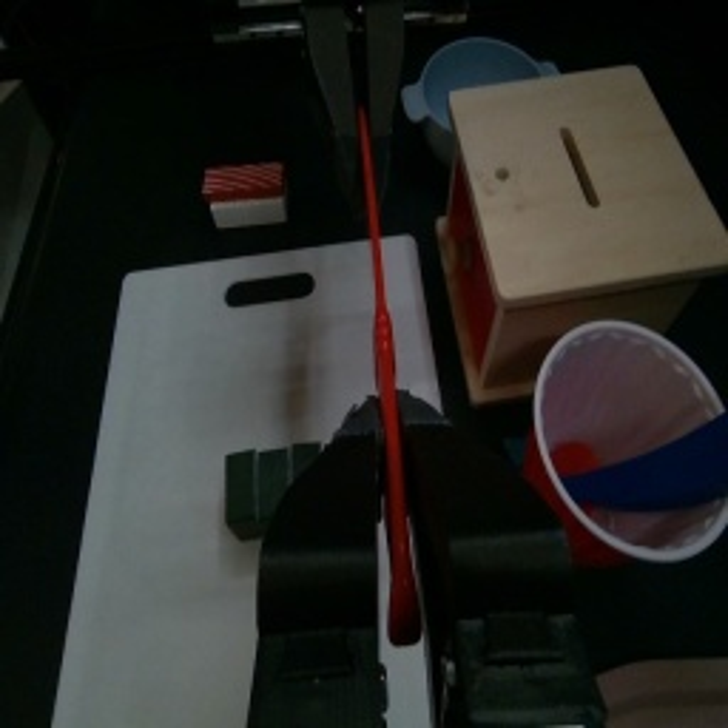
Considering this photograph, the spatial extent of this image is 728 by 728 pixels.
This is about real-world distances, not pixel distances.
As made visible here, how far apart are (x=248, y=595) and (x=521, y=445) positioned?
205 millimetres

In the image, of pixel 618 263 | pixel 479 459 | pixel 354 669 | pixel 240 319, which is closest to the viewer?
pixel 354 669

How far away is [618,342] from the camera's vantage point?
243 mm

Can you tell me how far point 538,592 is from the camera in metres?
0.071

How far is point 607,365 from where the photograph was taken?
0.253m

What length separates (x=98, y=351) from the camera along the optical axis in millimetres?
375

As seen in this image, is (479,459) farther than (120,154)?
No

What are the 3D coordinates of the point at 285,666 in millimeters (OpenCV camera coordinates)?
(-13, 35, 68)

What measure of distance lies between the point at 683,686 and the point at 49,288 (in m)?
0.534

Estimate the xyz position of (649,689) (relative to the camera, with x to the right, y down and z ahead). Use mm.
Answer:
(167, 143, 260)

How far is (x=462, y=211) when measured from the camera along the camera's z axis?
1.089 ft

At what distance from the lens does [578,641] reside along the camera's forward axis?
70 mm

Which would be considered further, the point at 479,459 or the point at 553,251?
the point at 553,251

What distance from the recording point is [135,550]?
31.0cm

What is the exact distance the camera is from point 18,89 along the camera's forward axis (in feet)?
1.466

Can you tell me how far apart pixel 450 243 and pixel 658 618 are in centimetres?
24.6

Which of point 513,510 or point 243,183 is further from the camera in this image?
point 243,183

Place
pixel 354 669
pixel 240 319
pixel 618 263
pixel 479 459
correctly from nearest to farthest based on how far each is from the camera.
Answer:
pixel 354 669, pixel 479 459, pixel 618 263, pixel 240 319

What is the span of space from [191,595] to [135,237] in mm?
262

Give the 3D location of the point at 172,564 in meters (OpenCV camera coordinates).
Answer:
(-0.135, 0.103, 0.306)

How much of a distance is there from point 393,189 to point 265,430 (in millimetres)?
213

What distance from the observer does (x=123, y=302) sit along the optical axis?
39.1cm

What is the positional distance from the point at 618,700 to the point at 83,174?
1.864 feet
